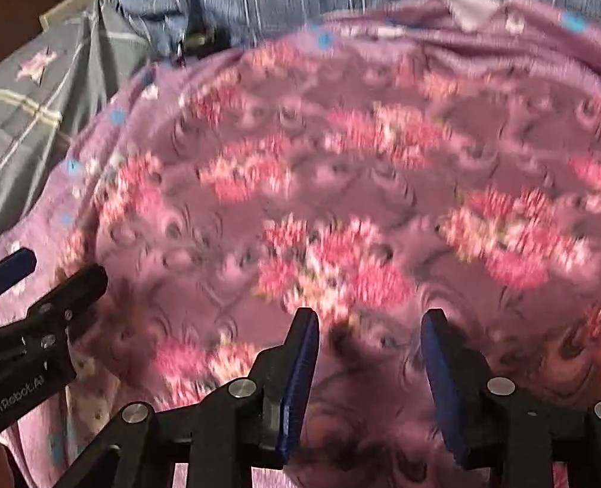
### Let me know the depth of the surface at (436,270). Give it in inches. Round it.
6 inches.

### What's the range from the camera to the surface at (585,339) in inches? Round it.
4 inches.

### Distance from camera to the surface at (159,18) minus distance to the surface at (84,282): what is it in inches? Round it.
12 inches.

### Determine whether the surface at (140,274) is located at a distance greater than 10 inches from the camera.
No.

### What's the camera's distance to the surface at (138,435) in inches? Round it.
3 inches.

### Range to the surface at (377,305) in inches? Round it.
6 inches.

